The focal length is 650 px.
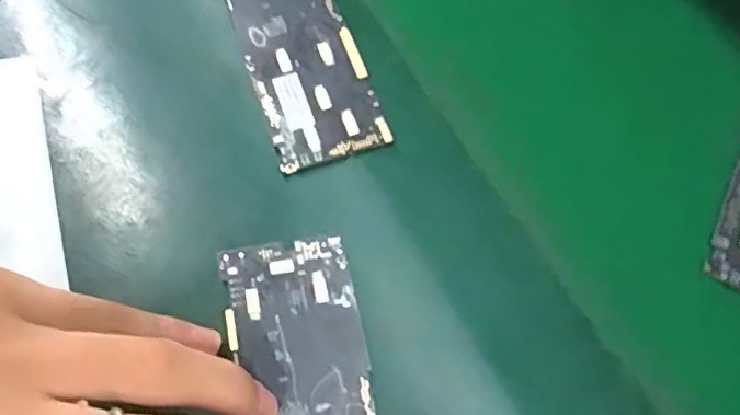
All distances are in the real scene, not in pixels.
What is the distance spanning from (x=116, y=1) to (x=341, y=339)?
0.191 m

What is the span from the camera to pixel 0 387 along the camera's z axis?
0.473 ft

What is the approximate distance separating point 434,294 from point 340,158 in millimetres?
61

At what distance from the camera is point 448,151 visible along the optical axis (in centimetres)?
25.8

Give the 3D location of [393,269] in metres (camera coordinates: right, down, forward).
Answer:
(0.007, 0.022, 0.234)

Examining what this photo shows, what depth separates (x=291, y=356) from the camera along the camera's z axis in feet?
0.714

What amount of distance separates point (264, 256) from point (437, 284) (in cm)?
6.1

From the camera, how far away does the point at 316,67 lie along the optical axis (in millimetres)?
262

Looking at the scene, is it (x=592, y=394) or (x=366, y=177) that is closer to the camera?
(x=592, y=394)

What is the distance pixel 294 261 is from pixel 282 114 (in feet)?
0.200

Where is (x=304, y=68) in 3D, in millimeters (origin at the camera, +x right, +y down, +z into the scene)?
(-28, -57, 261)

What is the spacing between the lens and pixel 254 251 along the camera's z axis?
0.230 meters

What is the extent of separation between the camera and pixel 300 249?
0.232 metres

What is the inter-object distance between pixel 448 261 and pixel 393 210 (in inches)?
1.05

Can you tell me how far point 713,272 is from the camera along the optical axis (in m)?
0.254

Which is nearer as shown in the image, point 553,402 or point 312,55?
point 553,402

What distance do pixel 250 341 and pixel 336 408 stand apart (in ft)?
0.117

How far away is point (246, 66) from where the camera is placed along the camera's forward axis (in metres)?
0.262

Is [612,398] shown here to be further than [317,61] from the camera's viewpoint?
No

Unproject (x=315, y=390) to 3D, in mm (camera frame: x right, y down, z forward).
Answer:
(-19, 59, 213)

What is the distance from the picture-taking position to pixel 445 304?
9.07 inches
